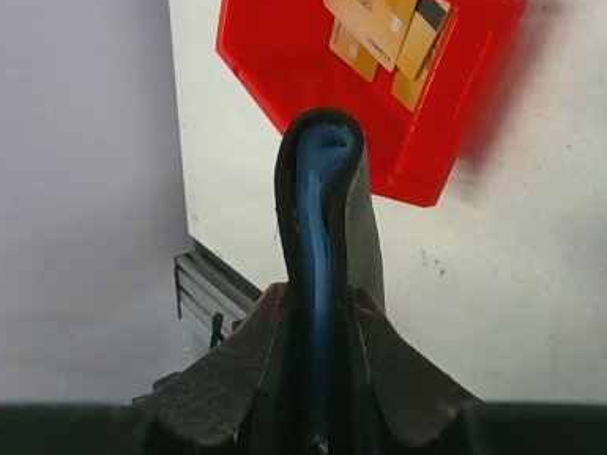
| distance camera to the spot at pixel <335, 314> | 12.5 cm. |
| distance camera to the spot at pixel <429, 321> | 39.8 cm. |
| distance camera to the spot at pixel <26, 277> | 74.8 cm. |
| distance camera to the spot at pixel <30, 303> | 75.9 cm. |
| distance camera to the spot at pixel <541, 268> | 30.9 cm. |
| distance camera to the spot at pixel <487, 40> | 27.0 cm. |
